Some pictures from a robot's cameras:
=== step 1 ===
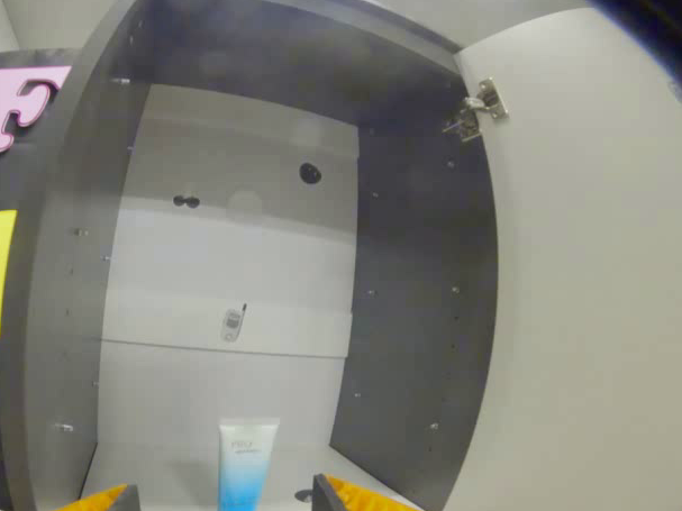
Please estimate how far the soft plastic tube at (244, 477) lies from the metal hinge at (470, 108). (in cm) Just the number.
48.3
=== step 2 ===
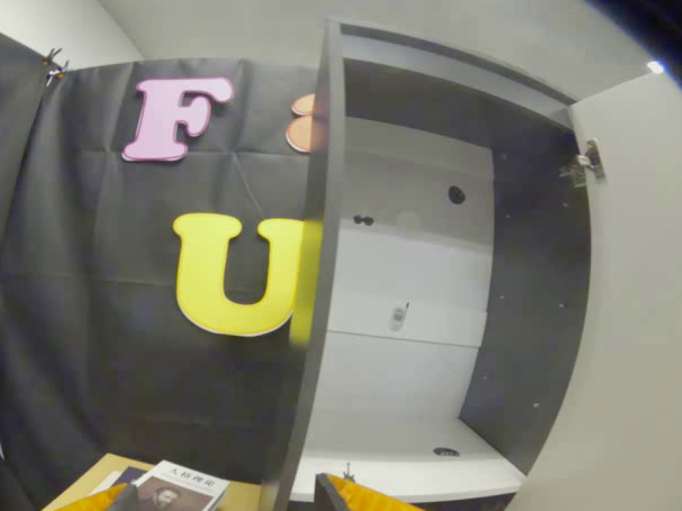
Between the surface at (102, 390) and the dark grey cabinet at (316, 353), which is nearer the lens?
dark grey cabinet at (316, 353)
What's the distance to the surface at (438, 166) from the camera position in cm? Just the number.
70.8
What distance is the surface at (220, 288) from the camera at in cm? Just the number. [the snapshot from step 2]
79.1
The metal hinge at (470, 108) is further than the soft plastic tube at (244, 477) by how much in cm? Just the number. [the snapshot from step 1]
14.7
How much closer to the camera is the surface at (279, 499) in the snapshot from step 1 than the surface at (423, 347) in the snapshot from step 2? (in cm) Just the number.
34.9
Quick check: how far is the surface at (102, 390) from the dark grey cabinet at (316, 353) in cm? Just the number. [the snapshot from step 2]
73.4
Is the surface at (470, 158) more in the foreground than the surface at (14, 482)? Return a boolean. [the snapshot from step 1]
false
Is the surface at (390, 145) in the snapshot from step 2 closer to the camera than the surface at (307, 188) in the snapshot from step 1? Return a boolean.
false
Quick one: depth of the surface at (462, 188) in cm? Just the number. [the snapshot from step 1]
40.1
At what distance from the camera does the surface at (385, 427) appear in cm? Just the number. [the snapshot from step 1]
41.4
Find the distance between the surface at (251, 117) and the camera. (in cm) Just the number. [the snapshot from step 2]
89.6
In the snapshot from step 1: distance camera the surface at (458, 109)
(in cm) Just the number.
40.4
